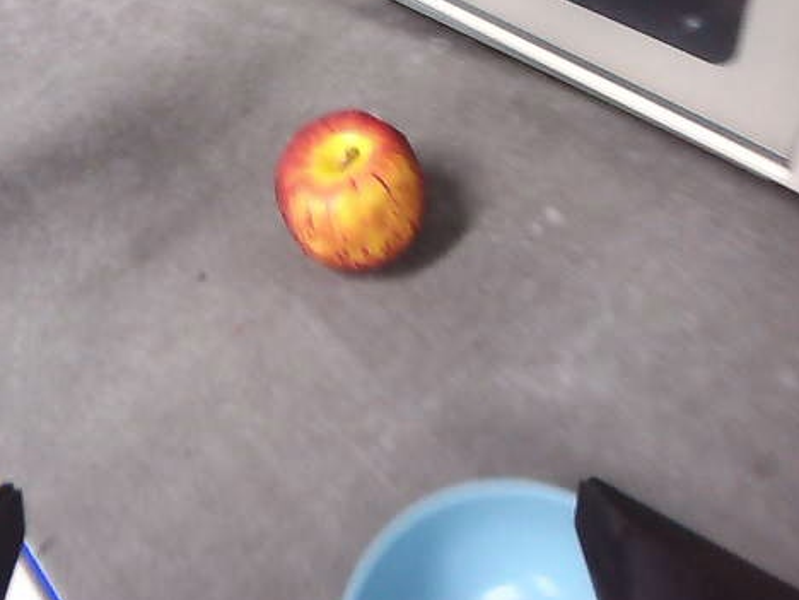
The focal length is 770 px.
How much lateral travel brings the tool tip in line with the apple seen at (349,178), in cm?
2.2 centimeters right
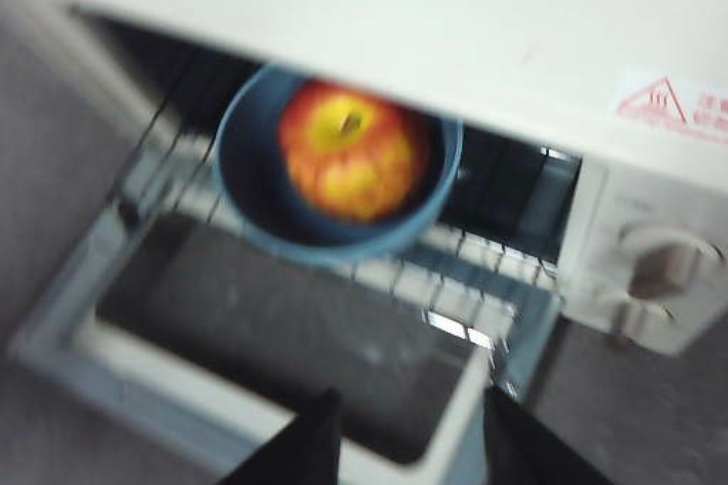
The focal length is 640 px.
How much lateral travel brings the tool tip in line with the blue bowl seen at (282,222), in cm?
6.2 centimeters left
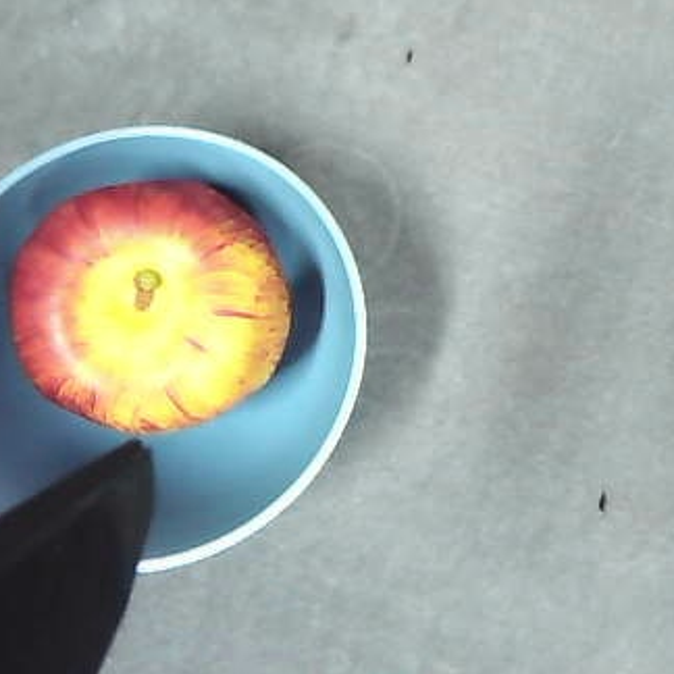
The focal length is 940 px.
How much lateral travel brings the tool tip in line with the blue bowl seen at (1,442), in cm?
12.5 centimeters left
